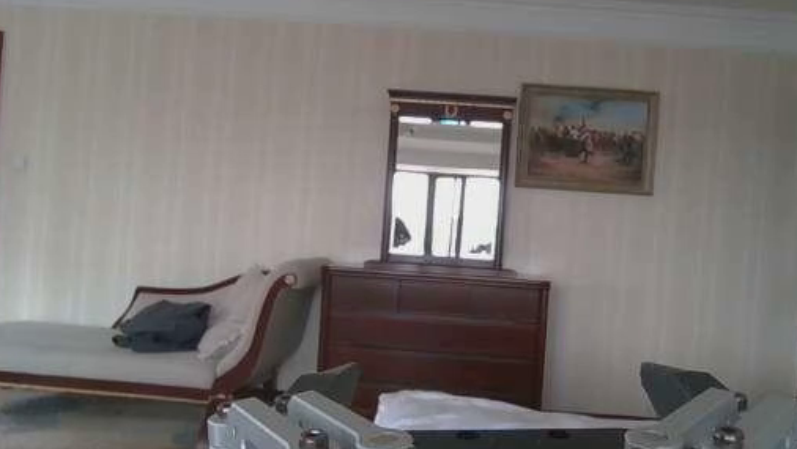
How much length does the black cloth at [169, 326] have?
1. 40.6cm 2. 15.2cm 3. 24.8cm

1

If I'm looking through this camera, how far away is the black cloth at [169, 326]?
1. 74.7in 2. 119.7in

2

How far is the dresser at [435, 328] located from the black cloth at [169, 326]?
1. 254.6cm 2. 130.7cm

2

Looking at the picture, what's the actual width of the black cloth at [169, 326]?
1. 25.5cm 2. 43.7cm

1

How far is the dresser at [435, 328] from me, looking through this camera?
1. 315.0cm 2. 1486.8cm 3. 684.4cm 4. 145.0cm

1

